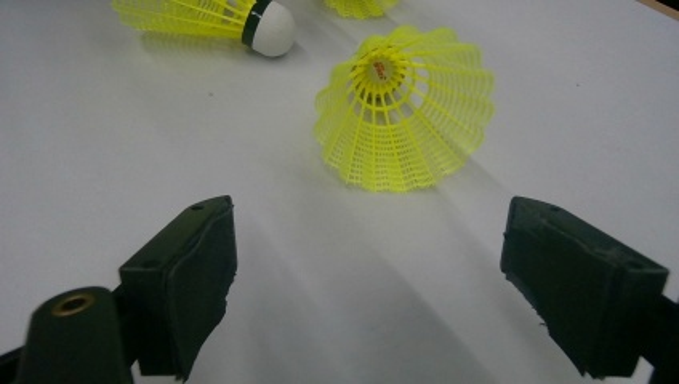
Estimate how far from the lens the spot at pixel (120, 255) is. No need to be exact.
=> 12 centimeters
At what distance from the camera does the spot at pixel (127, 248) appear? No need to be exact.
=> 12 centimeters
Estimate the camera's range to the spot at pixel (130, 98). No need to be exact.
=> 16 centimeters
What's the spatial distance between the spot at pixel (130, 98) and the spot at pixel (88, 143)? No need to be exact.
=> 3 centimeters
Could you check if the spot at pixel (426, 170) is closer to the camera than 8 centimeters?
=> No
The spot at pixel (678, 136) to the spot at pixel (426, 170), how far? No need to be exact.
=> 16 centimeters
